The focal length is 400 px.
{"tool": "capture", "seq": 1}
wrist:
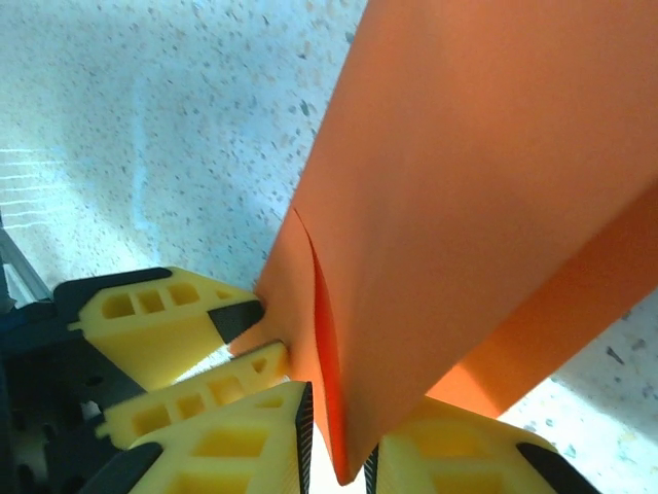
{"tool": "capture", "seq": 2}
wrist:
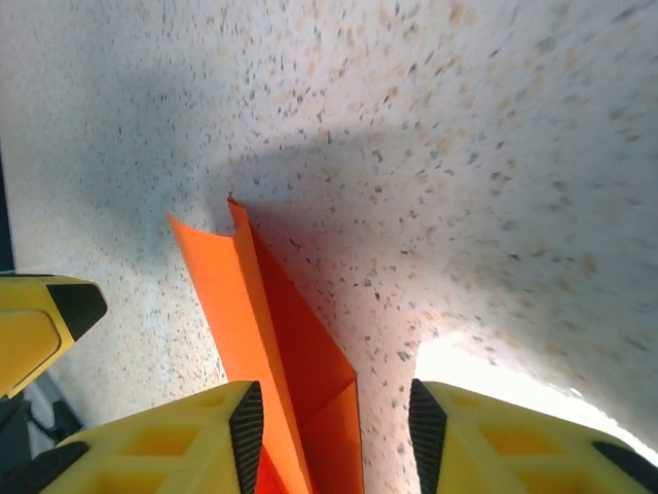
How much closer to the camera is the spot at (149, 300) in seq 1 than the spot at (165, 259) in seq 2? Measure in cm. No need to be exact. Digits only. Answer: 9
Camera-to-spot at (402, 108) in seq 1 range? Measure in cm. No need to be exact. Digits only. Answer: 10
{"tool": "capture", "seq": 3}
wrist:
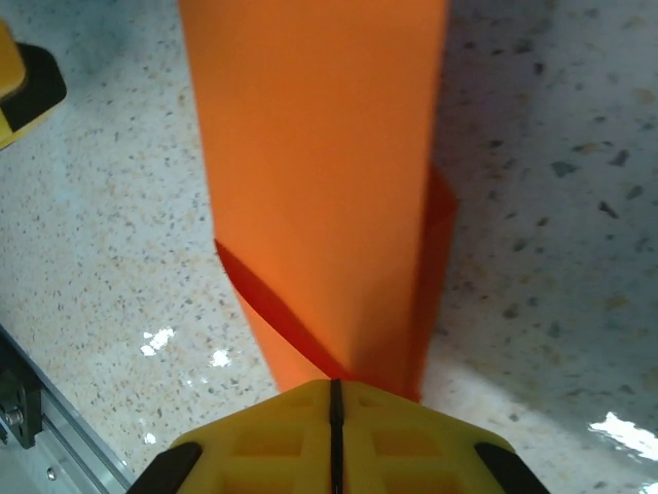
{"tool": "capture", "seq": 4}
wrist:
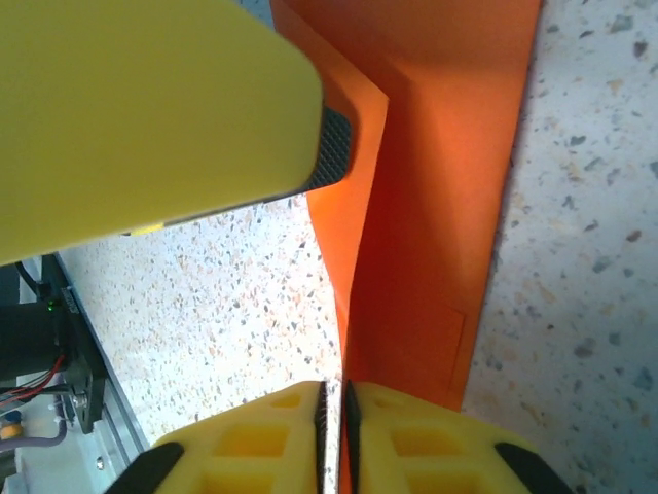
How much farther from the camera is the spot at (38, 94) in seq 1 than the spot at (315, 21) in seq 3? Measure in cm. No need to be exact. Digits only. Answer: 22
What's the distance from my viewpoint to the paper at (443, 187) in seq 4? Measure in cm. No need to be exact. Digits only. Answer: 9
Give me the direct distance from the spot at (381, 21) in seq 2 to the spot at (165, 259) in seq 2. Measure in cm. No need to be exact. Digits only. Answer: 18
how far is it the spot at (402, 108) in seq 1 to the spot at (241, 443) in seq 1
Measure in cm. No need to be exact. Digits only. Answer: 8
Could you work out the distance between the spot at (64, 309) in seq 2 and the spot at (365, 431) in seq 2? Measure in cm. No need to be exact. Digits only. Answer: 14
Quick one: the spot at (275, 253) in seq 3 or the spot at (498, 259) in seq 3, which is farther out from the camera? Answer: spot at (275, 253) in seq 3
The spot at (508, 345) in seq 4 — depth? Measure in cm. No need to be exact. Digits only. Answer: 9
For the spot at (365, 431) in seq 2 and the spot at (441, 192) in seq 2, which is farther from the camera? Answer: spot at (365, 431) in seq 2
